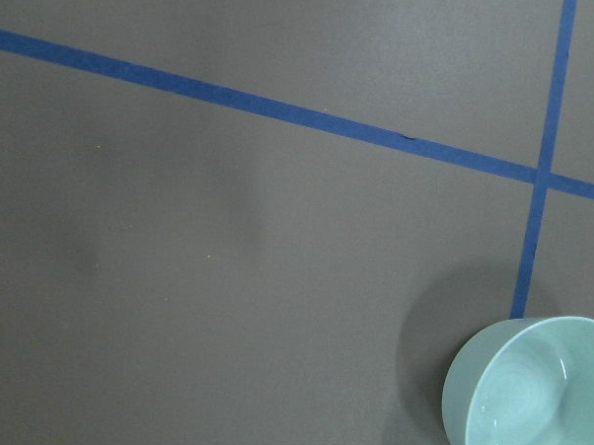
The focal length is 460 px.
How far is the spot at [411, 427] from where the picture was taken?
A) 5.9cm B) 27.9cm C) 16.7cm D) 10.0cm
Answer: B)
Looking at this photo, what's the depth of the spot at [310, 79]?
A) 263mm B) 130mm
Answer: A)
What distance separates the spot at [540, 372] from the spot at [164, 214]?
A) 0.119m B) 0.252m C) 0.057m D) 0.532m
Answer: B)
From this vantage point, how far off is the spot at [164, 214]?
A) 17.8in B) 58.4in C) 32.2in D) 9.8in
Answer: D)
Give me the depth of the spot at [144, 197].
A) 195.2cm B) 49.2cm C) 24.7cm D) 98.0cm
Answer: C)
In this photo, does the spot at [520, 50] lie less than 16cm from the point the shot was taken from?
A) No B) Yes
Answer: A)
